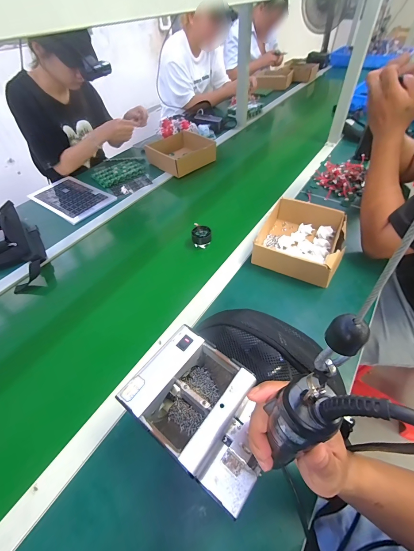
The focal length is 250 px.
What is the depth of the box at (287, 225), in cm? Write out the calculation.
Edge pixels: (260, 228), (343, 256)
Real size ≈ 22.3 cm
Size in pixels = √((343 − 260)² + (256 − 228)²) = 88 px
Distance from the camera = focal length × real size ÷ size in pixels = 250 × 22.3 ÷ 88 = 63.4 cm
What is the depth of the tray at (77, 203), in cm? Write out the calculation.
Edge pixels: (29, 195), (116, 199)
Real size ≈ 30.2 cm
Size in pixels = √((116 − 29)² + (199 − 195)²) = 87 px
Distance from the camera = focal length × real size ÷ size in pixels = 250 × 30.2 ÷ 87 = 86.8 cm
